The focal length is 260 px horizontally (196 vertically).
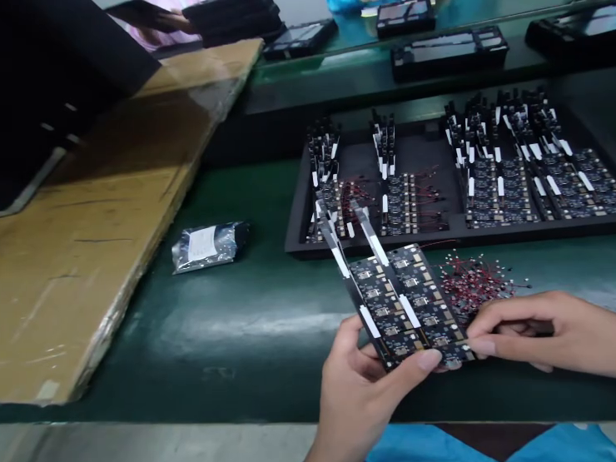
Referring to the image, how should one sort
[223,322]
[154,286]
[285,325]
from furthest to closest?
[154,286] → [223,322] → [285,325]

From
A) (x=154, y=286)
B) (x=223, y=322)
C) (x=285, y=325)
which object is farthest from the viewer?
(x=154, y=286)

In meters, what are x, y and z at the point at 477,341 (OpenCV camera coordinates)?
(0.130, 0.116, 0.169)

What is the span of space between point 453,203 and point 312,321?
0.264m

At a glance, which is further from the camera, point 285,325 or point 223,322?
point 223,322

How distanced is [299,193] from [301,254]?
4.83 inches

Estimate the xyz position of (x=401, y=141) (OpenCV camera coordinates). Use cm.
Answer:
(15.2, -19.6, 41.3)

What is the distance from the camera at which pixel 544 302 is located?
14.6 centimetres

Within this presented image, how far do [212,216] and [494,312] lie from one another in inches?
18.62

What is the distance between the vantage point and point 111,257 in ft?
1.689

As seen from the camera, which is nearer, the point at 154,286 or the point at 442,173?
the point at 442,173

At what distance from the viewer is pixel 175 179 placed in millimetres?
581

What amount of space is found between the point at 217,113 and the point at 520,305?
30.38 inches

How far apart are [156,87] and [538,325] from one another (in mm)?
1092

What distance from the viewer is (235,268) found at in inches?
16.36

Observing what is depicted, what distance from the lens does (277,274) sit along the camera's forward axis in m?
0.378

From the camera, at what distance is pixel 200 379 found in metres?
0.337

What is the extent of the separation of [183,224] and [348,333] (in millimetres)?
404

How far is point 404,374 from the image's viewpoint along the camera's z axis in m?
0.180

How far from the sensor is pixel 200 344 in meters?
0.365

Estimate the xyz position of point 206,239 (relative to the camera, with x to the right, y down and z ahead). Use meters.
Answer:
(-0.138, 0.018, 0.443)

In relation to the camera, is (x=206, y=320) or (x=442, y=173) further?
(x=206, y=320)

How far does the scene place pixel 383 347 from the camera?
0.207 metres
